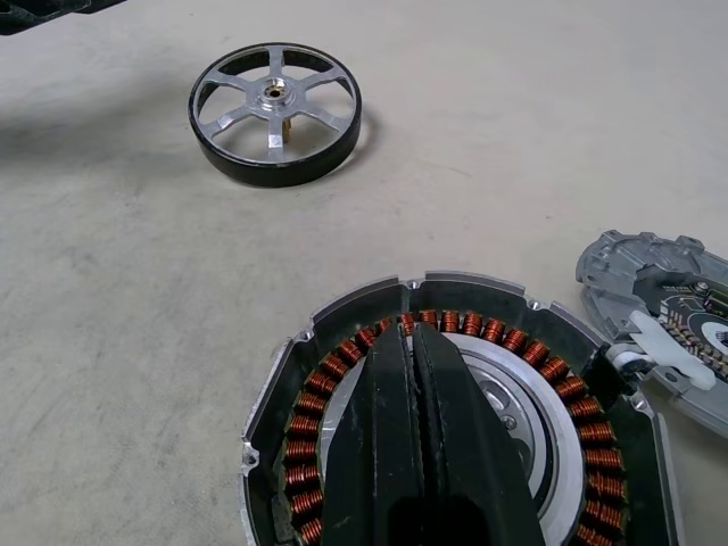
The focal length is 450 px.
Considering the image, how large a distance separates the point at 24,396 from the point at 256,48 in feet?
0.600

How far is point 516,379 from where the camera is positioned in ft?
0.363

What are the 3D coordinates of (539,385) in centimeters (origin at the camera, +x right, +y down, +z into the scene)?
(4.4, 2.8, 10.8)

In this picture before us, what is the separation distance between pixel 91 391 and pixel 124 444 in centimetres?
2.3

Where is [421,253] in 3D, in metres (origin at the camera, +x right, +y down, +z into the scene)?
(0.024, -0.007, 0.165)

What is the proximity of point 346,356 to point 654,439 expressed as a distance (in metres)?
0.070

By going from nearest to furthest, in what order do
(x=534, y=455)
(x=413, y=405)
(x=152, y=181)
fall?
1. (x=413, y=405)
2. (x=534, y=455)
3. (x=152, y=181)

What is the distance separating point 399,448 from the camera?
0.205ft

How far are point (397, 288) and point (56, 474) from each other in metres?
0.103

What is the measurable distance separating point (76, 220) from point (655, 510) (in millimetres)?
221

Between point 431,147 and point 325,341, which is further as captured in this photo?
point 431,147

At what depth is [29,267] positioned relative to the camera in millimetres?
174

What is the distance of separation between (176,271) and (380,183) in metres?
0.092

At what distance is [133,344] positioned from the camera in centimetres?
14.5

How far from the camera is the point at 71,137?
242mm

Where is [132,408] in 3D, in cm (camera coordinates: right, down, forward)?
(-6.5, 4.0, 12.9)

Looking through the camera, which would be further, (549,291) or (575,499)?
(549,291)

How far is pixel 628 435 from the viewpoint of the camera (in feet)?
0.332

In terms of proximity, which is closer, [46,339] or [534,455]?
[534,455]

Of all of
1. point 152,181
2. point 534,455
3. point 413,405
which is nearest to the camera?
point 413,405

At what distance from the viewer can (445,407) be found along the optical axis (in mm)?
68

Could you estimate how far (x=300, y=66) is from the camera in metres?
0.239

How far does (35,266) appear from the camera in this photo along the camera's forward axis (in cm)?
17.4
